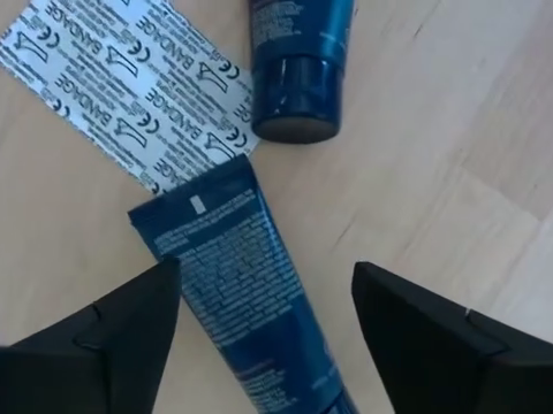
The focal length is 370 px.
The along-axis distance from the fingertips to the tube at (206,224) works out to 0.019 m.
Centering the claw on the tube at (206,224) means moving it 0.018 m to the left and 0.008 m up.
